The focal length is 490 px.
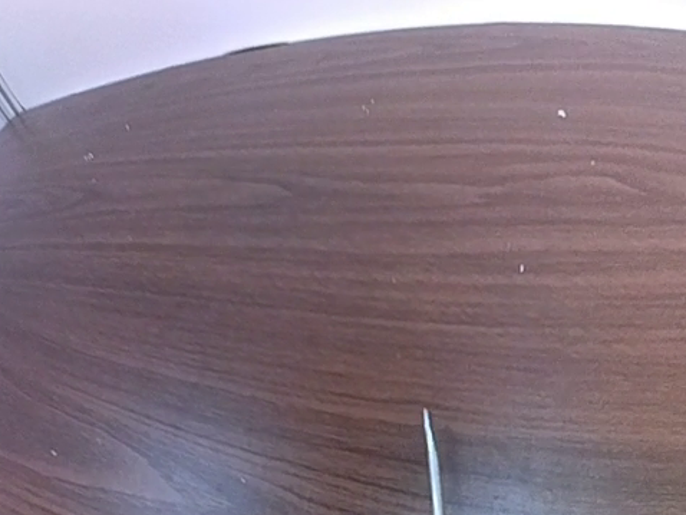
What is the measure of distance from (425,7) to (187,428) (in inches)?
16.80

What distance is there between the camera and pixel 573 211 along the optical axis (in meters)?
0.233

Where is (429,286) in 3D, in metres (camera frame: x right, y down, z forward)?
(0.040, 0.013, 0.224)

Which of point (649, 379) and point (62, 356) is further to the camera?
point (62, 356)

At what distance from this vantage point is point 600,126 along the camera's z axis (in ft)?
0.896

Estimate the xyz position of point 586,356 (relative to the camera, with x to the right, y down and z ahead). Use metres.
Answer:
(0.100, 0.039, 0.180)

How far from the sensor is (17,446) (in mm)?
215

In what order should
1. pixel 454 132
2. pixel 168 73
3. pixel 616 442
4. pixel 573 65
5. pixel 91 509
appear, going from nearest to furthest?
pixel 616 442, pixel 91 509, pixel 454 132, pixel 573 65, pixel 168 73

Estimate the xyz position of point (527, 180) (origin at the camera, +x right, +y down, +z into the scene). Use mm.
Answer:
(102, -44, 255)

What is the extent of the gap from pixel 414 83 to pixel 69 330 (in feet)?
0.975

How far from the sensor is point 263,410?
20.1 cm

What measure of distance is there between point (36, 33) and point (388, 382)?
699 mm

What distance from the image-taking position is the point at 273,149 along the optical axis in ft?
1.101

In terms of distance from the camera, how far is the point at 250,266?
26.2 centimetres

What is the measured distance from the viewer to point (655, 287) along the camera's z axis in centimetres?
19.1

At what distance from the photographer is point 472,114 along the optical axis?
31.0 cm

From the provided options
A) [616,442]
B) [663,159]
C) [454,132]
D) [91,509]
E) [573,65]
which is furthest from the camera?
[573,65]

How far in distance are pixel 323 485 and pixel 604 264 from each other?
159 millimetres

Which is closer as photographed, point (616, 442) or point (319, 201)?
point (616, 442)

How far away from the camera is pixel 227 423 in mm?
200

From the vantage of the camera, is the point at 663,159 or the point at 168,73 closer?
the point at 663,159

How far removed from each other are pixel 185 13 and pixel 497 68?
36.6 cm

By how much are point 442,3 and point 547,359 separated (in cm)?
37.8
